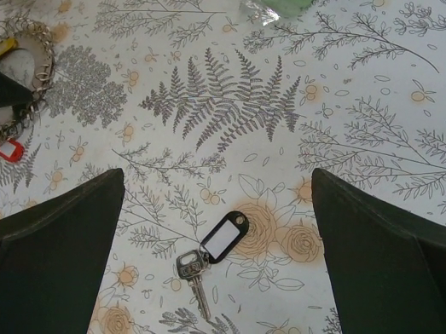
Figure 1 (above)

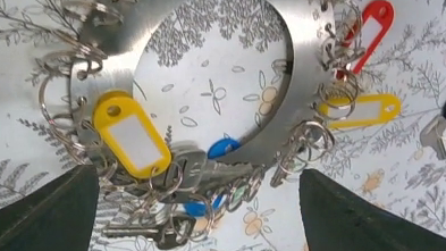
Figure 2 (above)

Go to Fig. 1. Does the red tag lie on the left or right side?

Left.

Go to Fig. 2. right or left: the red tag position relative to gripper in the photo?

Right.

